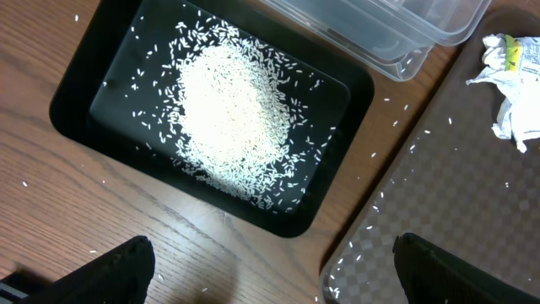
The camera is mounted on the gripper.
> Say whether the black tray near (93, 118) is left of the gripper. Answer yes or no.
yes
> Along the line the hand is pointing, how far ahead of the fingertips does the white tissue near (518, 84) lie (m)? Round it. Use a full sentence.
To be level with the white tissue near (518, 84), the gripper must still advance 0.22 m.
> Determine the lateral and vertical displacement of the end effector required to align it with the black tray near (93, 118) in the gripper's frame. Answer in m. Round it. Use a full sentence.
Move the gripper 0.19 m to the left and 0.02 m down.
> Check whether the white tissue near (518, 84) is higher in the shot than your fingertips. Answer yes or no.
Yes.
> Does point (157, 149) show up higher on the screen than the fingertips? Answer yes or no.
Yes.
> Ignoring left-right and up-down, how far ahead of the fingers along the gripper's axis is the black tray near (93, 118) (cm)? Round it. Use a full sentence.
The forward distance from the fingertips along the tool axis to the black tray near (93, 118) is 20 cm.
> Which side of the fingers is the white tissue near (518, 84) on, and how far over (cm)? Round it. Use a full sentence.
The left-right offset of the white tissue near (518, 84) with respect to the end effector is 26 cm to the right.
